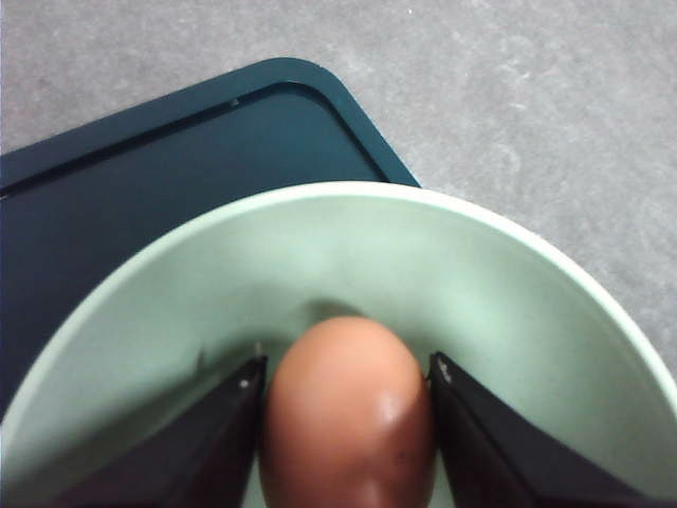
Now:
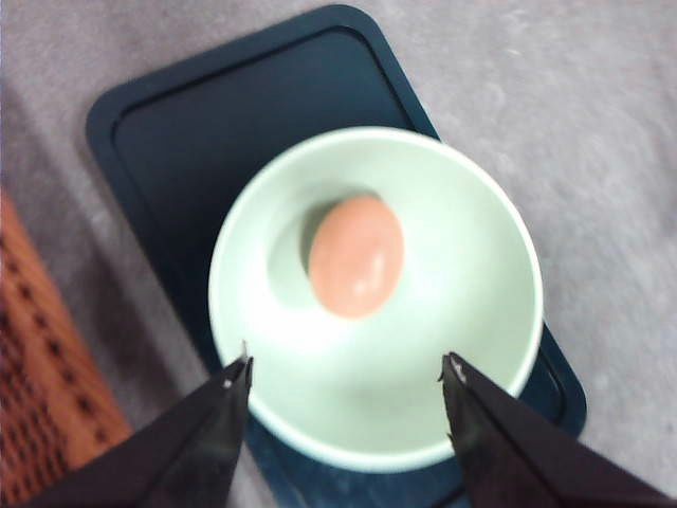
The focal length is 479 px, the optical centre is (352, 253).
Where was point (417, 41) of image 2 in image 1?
[394, 100]
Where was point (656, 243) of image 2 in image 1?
out of view
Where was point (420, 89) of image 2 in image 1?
[406, 157]
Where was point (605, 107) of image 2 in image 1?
[650, 164]
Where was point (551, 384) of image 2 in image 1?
out of view
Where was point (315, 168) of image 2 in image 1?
[251, 267]
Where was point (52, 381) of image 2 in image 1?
out of view
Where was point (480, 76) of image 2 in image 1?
[483, 137]
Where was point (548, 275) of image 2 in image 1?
hidden
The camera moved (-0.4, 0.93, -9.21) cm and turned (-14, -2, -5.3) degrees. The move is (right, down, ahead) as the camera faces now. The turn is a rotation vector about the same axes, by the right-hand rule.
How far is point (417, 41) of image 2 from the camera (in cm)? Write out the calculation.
Same point in image 1: (394, 100)
Lens distortion: small
Without the rotation = (394, 100) rotated by (14, 2, 5.3) degrees = (439, -38)
Disparity in y = -38 − 41 = -79 px
Pixels from centre = -38 − 253 = -291 px
Depth = (focal length × move down − pixels from centre × move ahead) ÷ disparity = (479 × 0.93 − (-291) × (-9.21)) ÷ (-79) = (445.47 − 2680.11) ÷ (-79) = -2234.64 ÷ (-79) = 28.3 cm
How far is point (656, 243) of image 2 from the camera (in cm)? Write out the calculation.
Same point in image 1: out of view, so can't triangulate
Depth by eye ≈ 28.8 cm
